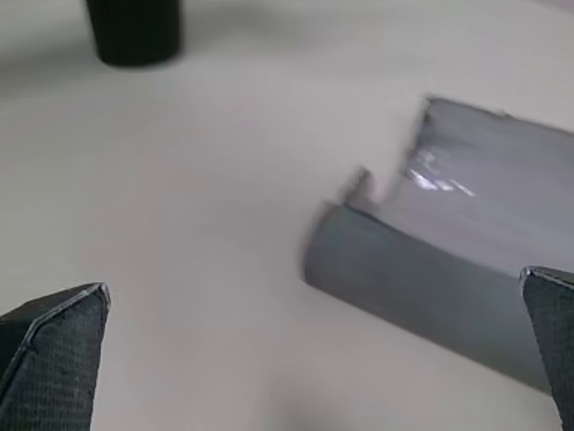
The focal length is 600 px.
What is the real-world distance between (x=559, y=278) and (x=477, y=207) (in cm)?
19.1

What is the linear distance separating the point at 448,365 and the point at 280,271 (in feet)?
0.242

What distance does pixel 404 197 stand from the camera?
281mm

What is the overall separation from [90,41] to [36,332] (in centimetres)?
39.4

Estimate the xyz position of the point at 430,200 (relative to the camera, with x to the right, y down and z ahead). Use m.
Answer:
(0.066, -0.007, 0.280)

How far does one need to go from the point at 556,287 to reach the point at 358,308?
5.30 inches

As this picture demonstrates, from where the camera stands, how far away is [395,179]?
292 millimetres

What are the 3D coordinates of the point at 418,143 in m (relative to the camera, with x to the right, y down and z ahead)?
(0.063, -0.034, 0.292)

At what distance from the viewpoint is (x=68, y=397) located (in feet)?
0.252

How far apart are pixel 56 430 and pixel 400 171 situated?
0.804 feet

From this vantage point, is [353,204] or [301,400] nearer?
[301,400]

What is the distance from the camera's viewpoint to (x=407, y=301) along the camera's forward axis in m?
0.211

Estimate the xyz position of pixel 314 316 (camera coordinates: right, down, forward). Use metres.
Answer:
(0.010, 0.037, 0.219)

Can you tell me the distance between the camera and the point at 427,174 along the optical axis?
11.40 inches

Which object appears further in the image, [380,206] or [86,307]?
[380,206]

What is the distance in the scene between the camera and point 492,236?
26.1cm

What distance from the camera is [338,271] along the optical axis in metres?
0.222

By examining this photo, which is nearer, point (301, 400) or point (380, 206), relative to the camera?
point (301, 400)

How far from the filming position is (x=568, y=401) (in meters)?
0.086

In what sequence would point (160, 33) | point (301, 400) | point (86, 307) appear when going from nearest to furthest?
point (86, 307) → point (301, 400) → point (160, 33)

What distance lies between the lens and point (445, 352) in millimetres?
208

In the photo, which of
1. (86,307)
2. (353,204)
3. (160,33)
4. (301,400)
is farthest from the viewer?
(160,33)
